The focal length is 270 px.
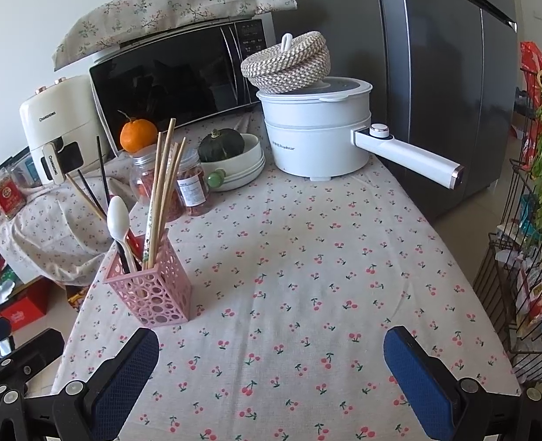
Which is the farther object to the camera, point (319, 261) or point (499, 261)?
point (499, 261)

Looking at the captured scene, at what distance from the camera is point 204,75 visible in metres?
0.599

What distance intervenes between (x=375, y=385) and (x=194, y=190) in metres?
0.417

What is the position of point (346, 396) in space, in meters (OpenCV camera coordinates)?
(0.073, 0.167, 0.211)

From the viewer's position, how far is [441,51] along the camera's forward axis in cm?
46.0

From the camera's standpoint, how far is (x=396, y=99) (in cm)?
53.3

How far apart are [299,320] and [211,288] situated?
134 millimetres

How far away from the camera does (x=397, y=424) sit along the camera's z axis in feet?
0.565

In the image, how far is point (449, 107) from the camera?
1.842ft

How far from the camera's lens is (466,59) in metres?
0.504

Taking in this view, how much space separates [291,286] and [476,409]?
0.983ft

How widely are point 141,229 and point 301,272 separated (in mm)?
344

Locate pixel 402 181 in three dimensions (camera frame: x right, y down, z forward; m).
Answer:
(0.331, -0.106, 0.623)

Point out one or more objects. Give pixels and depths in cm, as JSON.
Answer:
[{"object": "green squash", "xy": [227, 149], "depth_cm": 53.2}, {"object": "white plastic spoon", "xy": [117, 217], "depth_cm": 28.0}, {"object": "white electric pot", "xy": [314, 132], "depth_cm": 46.3}, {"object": "pink perforated holder", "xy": [151, 289], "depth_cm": 27.7}, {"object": "cherry-print tablecloth", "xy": [293, 294], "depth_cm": 32.9}]

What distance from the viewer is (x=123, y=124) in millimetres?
565

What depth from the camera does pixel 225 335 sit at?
0.294m

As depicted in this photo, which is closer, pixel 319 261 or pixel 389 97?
pixel 319 261

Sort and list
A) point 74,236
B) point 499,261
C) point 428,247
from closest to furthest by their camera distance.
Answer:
1. point 428,247
2. point 499,261
3. point 74,236
